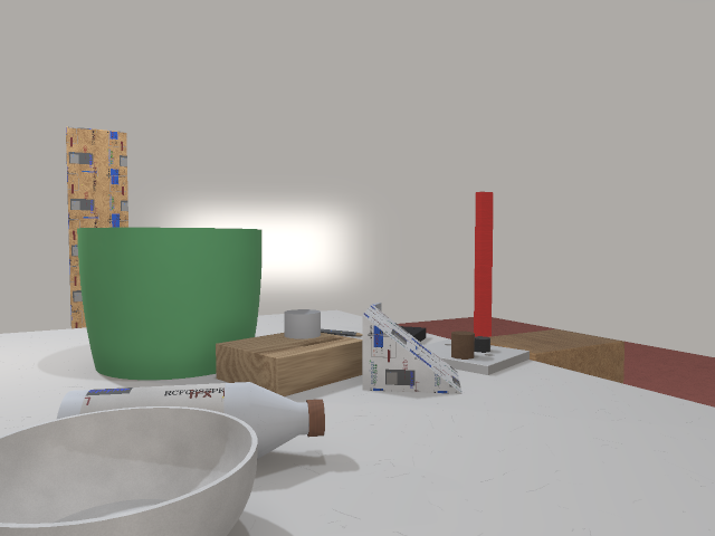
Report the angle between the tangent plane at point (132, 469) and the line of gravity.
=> 37°
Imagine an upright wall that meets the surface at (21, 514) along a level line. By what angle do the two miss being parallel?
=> 41°
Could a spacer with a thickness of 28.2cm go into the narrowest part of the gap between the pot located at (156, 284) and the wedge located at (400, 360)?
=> no
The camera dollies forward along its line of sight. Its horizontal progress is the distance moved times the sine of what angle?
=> 87°
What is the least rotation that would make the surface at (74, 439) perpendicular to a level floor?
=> 8°
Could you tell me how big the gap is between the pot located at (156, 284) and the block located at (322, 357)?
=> 1.5cm
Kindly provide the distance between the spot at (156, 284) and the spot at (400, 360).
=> 31.6cm
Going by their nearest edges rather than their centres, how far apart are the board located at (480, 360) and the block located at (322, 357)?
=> 10.4cm
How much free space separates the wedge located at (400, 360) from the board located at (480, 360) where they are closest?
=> 0.9cm
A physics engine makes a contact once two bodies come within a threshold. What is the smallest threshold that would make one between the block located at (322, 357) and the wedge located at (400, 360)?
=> 0.5cm
